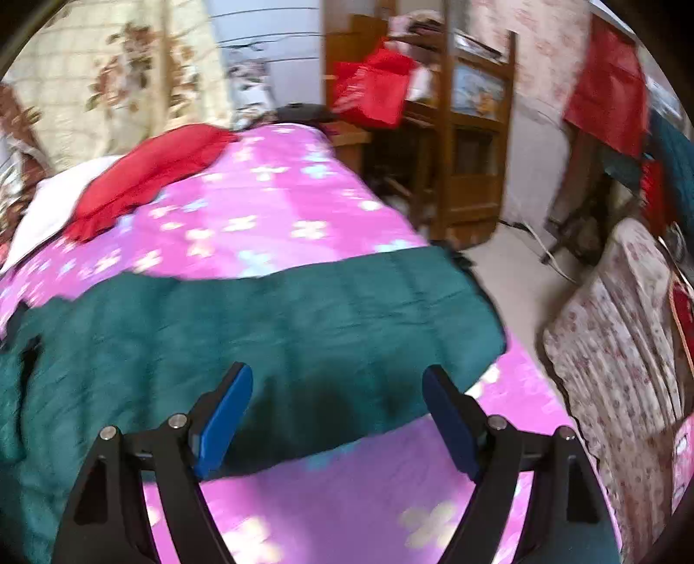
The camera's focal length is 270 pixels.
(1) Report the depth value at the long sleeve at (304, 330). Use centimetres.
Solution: Close to 17.7 cm.
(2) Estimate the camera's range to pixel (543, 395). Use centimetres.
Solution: The depth is 15.6 cm.
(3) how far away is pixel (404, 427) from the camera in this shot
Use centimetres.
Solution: Maybe 15.2 cm.
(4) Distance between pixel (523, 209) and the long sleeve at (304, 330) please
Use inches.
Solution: 50.6 in or so.
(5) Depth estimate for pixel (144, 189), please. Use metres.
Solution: Close to 0.364 m.
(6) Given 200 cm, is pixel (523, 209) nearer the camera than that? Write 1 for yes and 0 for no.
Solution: 1
